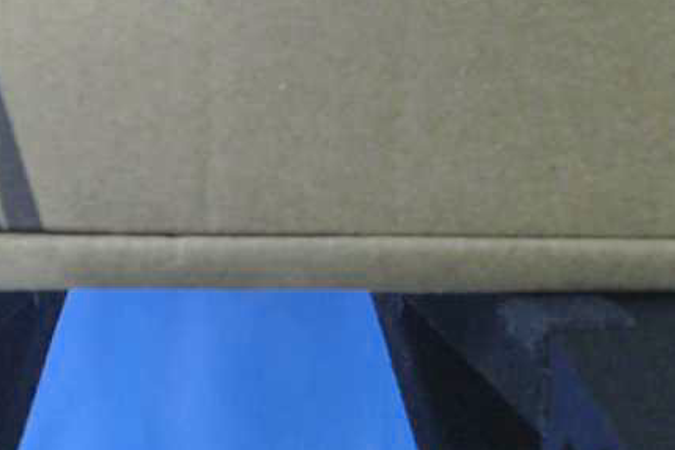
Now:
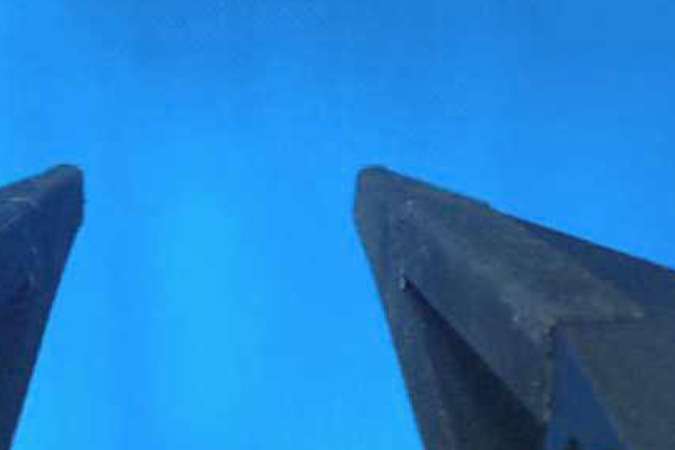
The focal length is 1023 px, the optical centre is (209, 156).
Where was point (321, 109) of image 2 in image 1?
[265, 380]
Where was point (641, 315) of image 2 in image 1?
on the gripper
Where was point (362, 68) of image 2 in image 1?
[289, 359]
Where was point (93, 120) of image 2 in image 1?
[135, 379]
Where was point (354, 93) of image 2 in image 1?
[284, 373]
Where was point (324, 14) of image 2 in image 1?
[269, 329]
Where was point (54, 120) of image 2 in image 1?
[113, 378]
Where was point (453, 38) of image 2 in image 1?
[341, 346]
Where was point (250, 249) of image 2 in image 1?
out of view
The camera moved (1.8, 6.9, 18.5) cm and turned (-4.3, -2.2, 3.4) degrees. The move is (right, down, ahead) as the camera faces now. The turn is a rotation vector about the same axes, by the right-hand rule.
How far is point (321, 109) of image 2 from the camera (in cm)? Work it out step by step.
Match in image 1: (265, 380)
Lens distortion: small
Without the rotation = (265, 380) rotated by (4.3, 2.2, -3.4) degrees = (314, 296)
Shift in y = 296 - 109 = 187 px
Pixels from centre = 296 - 156 = 140 px
Depth = (focal length * move down - pixels from centre * move ahead) / shift = (1023 * 6.9 - 140 * 18.5) / 187 = (7058.7 - 2590) / 187 = 4468.7 / 187 = 23.9 cm
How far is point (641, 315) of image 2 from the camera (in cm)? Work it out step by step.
Match in image 1: it moves with the camera, so can't triangulate
Depth ~ 8.9 cm
